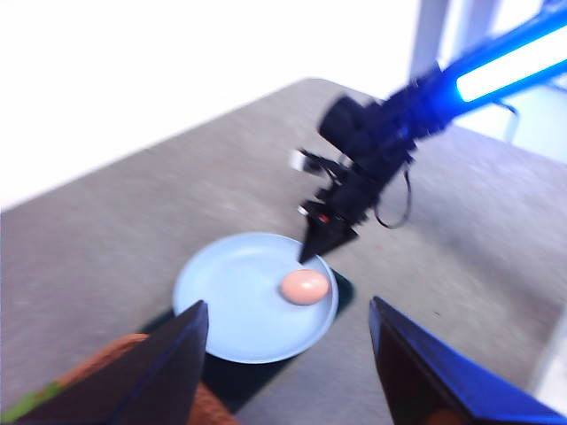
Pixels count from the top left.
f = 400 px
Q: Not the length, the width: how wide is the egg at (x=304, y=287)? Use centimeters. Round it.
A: 7
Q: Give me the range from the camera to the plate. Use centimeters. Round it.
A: 60
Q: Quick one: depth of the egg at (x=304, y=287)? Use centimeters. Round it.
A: 55
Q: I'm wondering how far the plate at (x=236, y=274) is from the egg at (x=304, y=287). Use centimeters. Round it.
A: 11
